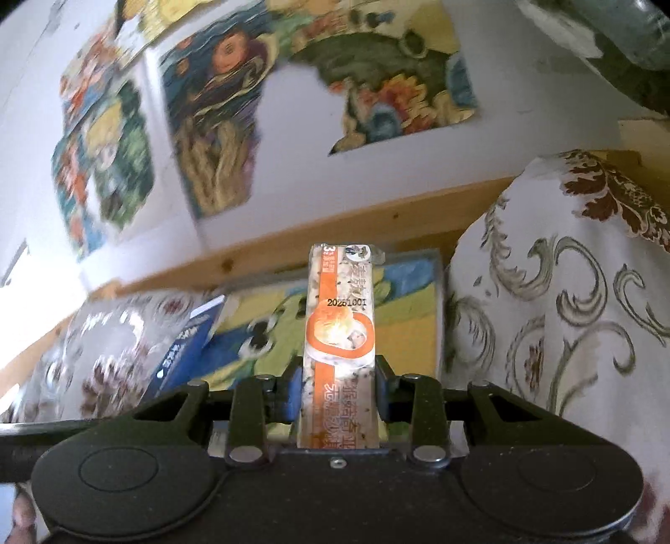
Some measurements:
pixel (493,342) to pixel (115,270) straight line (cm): 84.6
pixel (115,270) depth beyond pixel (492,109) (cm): 30.7
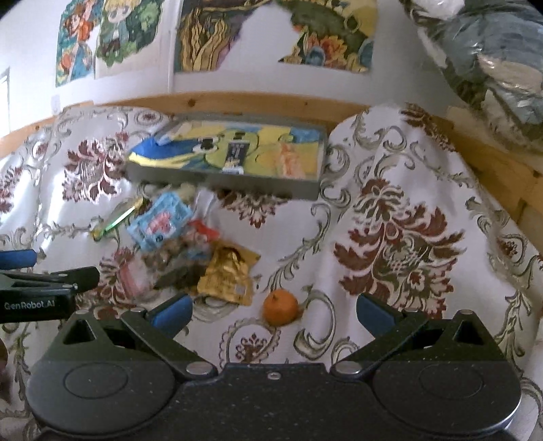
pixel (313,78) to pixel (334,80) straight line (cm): 5.4
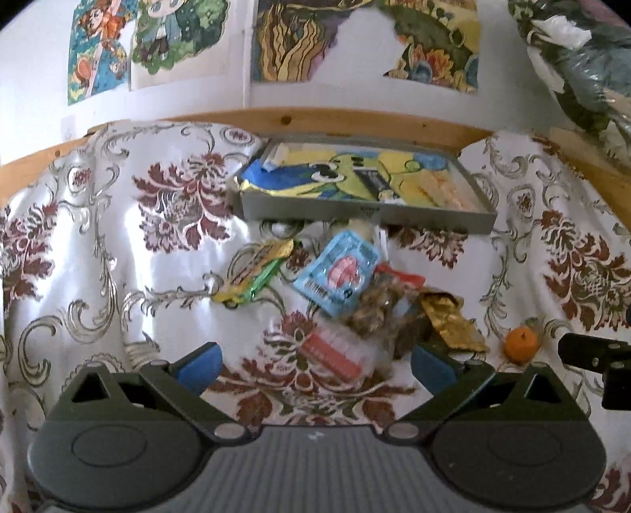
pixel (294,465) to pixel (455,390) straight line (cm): 5.3
